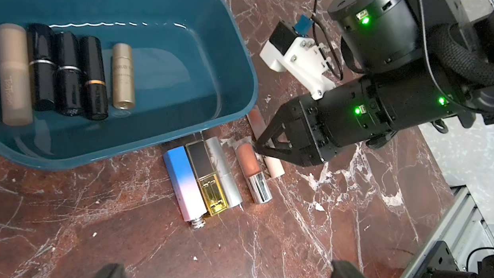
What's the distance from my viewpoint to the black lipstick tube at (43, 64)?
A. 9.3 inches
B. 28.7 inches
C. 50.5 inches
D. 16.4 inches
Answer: A
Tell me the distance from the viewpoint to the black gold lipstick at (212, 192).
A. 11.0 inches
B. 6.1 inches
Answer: A
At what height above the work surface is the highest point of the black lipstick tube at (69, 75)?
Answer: 0.9 inches
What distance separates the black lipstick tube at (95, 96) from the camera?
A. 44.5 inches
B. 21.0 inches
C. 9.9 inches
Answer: C
